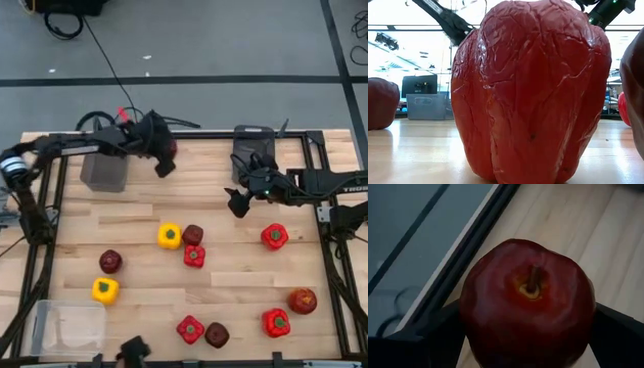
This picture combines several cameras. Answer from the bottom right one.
How far is the red apple located at (526, 304) laterally from where the fingertips are?
Left by 0.004 meters

From the camera, how far is the red apple located at (526, 304)?
0.068 meters

